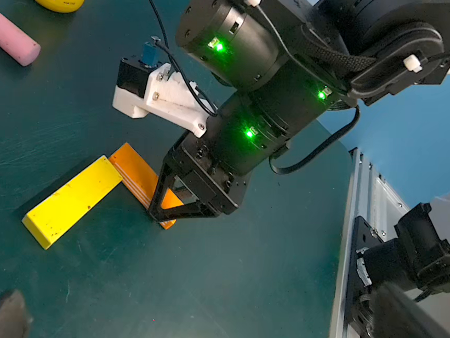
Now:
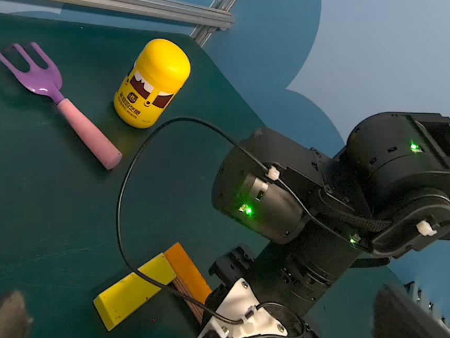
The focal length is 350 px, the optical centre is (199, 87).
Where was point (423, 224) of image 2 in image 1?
moved
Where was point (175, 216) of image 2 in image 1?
[116, 111]
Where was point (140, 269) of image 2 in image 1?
[78, 177]
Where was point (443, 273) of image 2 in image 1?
[381, 134]
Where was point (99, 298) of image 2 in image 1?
[28, 216]
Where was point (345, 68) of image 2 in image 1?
out of view
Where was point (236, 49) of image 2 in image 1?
out of view
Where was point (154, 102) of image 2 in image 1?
out of view
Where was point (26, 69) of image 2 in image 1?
out of view
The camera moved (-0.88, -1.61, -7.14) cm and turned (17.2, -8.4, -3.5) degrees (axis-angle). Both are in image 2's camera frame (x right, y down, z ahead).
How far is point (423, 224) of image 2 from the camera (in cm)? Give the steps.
Same point in image 1: it moved, so can't triangulate
Depth by eye ~ 21.4 cm
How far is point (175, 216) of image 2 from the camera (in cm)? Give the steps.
Same point in image 1: (116, 111)
Lens distortion: small, but non-square pixels can throw off triangulation
Depth by eye ~ 43.4 cm
